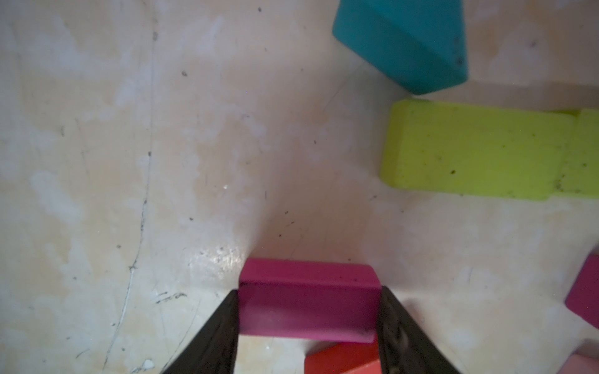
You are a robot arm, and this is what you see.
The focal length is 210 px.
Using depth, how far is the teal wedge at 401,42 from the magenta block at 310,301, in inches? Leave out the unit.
3.6
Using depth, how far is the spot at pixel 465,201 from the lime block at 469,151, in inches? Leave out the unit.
1.2
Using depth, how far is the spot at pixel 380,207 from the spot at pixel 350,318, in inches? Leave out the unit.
1.8
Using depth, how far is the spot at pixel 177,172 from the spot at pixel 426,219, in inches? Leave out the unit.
4.5
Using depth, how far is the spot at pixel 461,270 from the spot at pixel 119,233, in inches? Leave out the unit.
6.5
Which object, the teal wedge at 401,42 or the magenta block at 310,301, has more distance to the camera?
magenta block
